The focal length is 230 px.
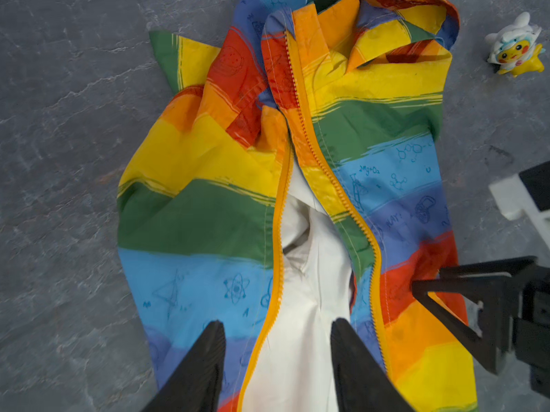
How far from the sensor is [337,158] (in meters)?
0.227

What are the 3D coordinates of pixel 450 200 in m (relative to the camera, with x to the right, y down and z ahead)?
(0.217, -0.006, 0.288)

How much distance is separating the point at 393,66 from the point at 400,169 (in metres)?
0.095

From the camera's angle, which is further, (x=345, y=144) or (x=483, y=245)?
(x=483, y=245)

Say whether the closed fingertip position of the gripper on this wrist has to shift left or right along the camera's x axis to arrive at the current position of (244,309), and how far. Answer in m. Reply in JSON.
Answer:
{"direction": "left", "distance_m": 0.020}

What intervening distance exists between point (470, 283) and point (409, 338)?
3.14 inches

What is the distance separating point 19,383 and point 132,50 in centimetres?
30.3

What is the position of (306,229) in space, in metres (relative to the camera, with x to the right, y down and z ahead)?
(0.030, 0.021, 0.224)

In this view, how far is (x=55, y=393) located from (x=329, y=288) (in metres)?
0.251

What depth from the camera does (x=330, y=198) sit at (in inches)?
8.61

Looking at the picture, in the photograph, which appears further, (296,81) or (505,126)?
(505,126)

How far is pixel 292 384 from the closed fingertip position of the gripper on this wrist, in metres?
0.149

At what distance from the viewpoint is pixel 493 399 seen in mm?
270

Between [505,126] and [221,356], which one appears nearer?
[221,356]

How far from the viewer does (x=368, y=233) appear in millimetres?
214

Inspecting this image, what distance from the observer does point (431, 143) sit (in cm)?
25.1

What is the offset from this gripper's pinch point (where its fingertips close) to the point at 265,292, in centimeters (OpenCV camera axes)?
(-0.6, 0.9, 7.3)

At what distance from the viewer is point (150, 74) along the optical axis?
0.241m

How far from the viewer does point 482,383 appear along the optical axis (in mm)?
269

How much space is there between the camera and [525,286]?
16.3 cm

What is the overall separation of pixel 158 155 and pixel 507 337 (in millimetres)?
287

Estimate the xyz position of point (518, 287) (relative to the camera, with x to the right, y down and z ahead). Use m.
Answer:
(0.169, 0.053, 0.162)

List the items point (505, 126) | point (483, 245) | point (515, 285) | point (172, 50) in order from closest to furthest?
point (515, 285) < point (172, 50) < point (483, 245) < point (505, 126)

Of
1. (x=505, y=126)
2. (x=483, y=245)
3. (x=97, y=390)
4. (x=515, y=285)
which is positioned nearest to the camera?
(x=515, y=285)

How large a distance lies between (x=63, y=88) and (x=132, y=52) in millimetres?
74

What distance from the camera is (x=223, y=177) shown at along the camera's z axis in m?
0.181

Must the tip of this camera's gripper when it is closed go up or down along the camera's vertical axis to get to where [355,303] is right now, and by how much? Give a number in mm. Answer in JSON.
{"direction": "down", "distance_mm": 35}
